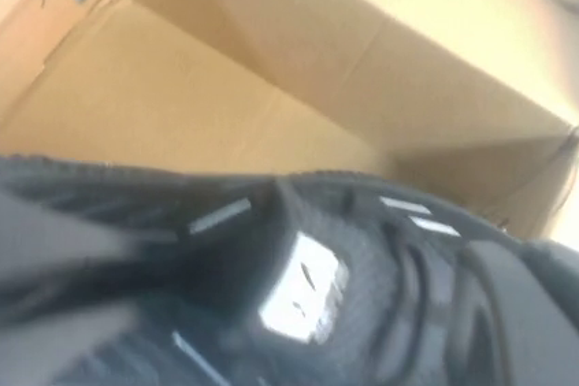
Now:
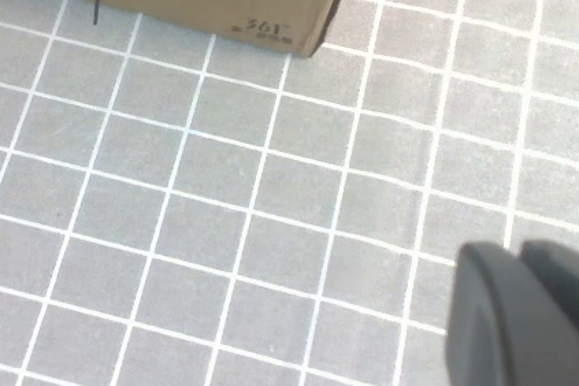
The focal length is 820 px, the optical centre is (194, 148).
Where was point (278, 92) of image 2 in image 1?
out of view
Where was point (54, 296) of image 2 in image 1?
out of view
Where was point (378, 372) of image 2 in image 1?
out of view
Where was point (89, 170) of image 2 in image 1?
out of view
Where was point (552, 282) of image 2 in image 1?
on the gripper
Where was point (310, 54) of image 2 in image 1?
out of view
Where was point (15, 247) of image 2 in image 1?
out of view
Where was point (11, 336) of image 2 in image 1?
out of view
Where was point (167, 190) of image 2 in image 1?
out of view
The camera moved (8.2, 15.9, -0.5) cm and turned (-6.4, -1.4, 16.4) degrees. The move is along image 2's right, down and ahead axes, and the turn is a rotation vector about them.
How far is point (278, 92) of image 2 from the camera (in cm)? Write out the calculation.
Match in image 1: out of view, so can't triangulate
Estimated depth ≈ 50.2 cm
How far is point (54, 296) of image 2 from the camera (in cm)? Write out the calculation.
Match in image 1: out of view, so can't triangulate
Estimated depth ≈ 45.4 cm
